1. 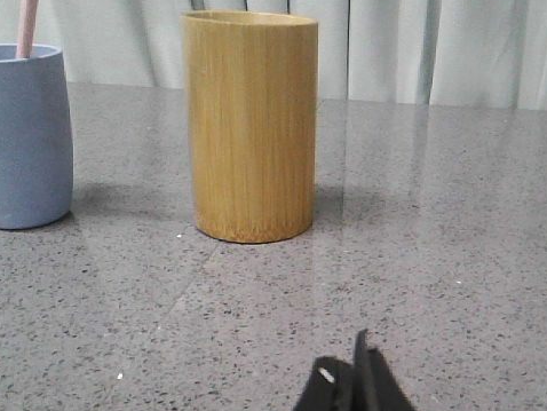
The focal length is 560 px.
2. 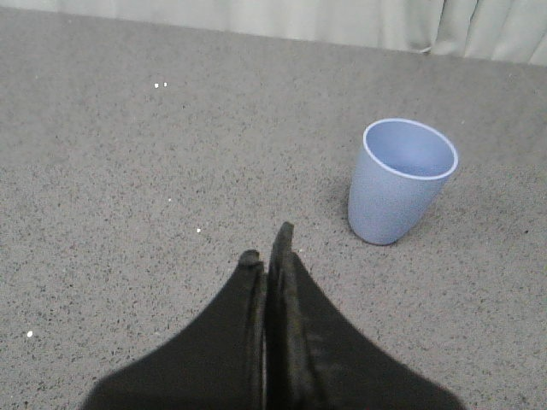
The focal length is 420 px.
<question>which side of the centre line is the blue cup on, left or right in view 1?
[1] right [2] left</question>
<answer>2</answer>
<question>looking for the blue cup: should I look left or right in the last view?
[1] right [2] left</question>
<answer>1</answer>
